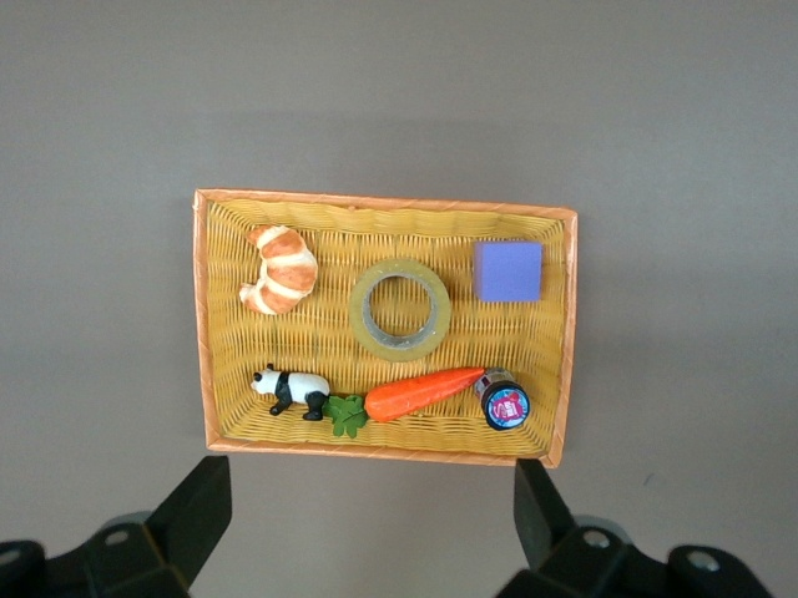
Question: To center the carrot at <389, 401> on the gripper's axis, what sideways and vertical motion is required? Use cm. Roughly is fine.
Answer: left by 1 / down by 8

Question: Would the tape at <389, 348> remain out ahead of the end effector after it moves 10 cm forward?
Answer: yes

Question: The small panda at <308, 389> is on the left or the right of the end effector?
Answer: left

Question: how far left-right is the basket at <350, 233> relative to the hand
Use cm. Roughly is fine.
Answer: left by 5

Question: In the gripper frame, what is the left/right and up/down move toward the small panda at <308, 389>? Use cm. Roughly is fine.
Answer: left by 10 / down by 7

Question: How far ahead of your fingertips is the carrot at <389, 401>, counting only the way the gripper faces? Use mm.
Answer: 383

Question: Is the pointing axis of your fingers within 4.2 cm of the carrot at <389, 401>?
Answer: no

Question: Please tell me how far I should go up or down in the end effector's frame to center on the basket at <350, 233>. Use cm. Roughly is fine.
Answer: up by 11

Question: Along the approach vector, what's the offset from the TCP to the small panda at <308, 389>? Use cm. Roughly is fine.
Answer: 38

